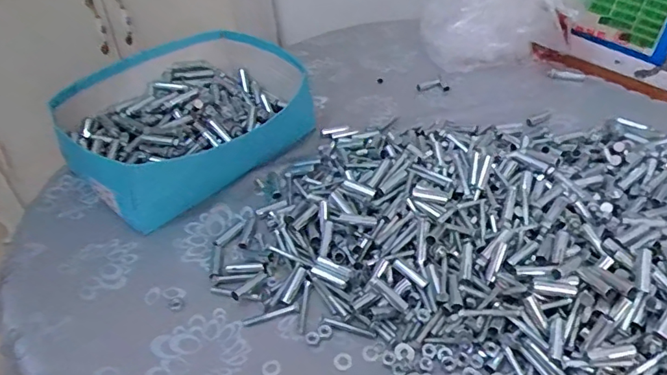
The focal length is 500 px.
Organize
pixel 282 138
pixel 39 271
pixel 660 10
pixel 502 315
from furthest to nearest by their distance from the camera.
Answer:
pixel 660 10 → pixel 282 138 → pixel 39 271 → pixel 502 315

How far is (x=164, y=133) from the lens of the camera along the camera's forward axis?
2.079ft

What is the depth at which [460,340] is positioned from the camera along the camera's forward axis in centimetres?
46.2

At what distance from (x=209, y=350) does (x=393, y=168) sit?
0.273 m

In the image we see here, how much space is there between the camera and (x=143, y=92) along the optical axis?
2.205ft

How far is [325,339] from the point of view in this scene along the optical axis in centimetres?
46.9

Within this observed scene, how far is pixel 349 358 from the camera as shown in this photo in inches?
17.99

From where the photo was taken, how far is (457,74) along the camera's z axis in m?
0.805

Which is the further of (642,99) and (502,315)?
(642,99)

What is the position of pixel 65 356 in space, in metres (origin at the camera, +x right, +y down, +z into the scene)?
(-0.243, 0.154, 0.458)

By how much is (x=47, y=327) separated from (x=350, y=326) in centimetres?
29.0

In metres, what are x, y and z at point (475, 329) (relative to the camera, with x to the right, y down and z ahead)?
(0.132, 0.132, 0.467)

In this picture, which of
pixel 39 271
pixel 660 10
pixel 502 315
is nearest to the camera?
pixel 502 315

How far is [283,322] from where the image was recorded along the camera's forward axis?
19.03 inches

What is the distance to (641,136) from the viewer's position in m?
0.669

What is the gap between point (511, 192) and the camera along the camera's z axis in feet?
1.778

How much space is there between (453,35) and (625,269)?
19.12 inches

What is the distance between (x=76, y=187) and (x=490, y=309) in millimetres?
498

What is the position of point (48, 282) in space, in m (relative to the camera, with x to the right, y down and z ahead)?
(-0.295, 0.099, 0.525)

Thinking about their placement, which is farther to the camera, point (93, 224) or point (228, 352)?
point (93, 224)

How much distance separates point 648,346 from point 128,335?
0.454 metres

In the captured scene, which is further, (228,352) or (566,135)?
(566,135)

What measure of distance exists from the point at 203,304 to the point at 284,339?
0.297ft
